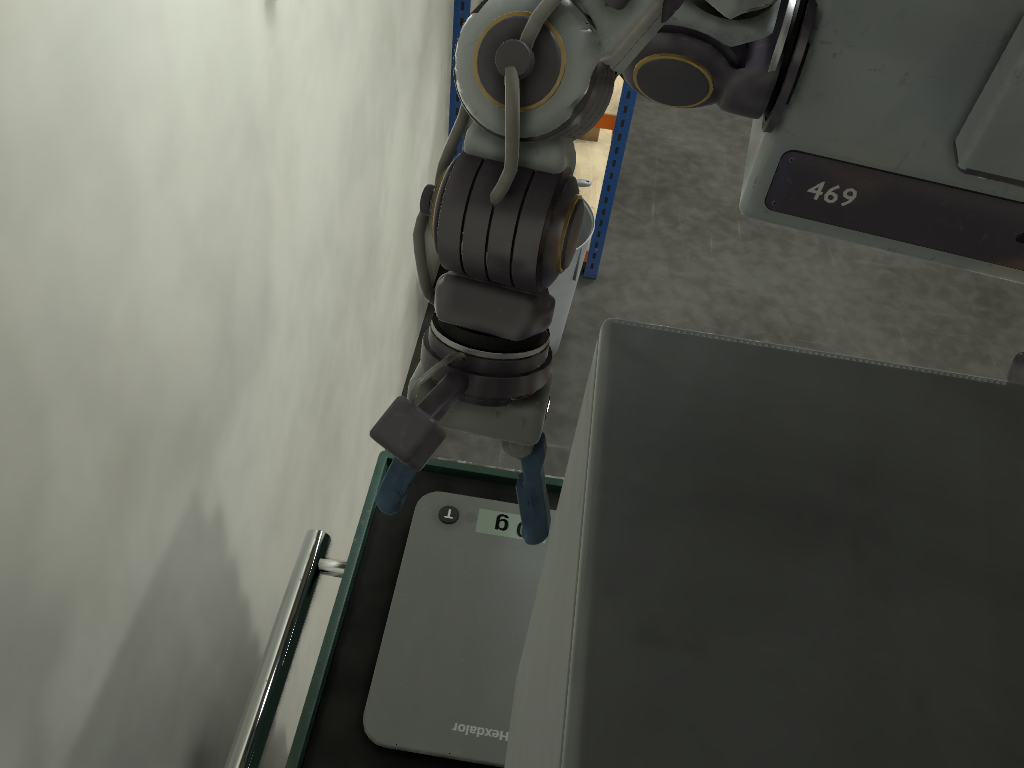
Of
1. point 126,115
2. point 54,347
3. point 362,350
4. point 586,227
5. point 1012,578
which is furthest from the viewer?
point 586,227

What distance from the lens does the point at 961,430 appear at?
0.664ft

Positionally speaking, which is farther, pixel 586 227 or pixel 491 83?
pixel 586 227

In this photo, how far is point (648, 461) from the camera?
0.187 m

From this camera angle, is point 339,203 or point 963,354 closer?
point 339,203

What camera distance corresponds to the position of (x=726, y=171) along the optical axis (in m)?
2.904

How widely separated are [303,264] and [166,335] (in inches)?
15.05

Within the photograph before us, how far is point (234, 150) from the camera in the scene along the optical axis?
0.789 meters

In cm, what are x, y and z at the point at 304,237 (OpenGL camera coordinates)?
(-25.9, 18.3, -105.8)

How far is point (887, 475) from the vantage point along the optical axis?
0.191 m

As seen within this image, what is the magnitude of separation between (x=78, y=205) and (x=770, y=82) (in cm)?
46.4

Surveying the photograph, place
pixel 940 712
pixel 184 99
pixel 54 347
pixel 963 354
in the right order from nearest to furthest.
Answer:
pixel 940 712 → pixel 54 347 → pixel 184 99 → pixel 963 354

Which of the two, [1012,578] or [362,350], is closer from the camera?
[1012,578]

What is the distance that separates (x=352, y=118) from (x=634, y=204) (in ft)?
5.448

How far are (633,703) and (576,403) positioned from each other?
6.521 feet

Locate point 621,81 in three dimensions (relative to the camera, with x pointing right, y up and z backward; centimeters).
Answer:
(28.2, 78.0, -218.5)

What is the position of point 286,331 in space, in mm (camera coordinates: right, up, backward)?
(-278, 65, -1046)

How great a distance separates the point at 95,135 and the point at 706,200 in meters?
2.443

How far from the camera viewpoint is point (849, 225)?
2.120 ft

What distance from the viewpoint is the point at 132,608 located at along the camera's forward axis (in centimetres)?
72.7

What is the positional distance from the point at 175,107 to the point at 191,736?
0.670 metres

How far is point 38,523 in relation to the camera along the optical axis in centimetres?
55.9

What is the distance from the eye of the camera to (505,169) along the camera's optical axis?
375 millimetres
